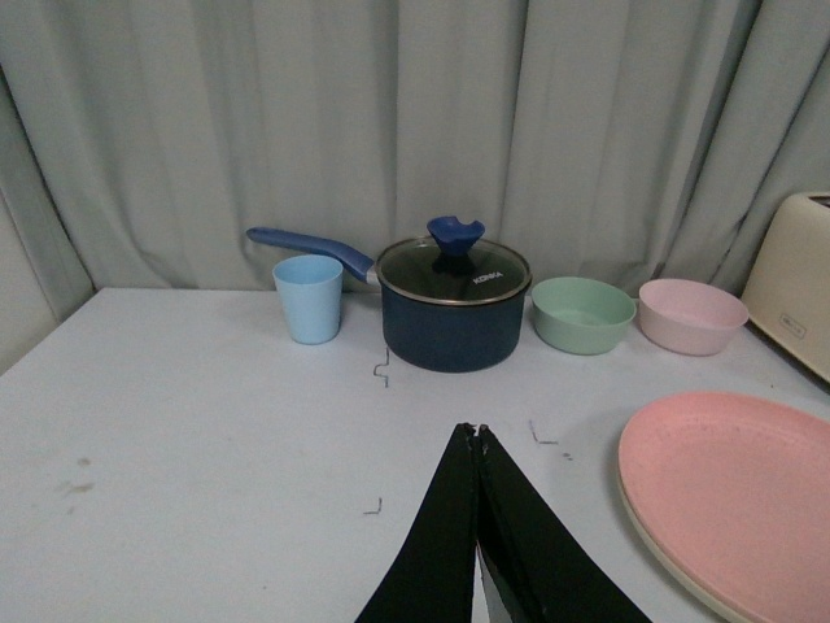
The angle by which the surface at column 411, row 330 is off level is 84°.
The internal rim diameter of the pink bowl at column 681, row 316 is 11.2 cm.
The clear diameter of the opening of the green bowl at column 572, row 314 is 10.8 cm.
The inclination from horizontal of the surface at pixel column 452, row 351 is 83°.
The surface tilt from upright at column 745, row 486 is 89°.
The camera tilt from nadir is 60°.
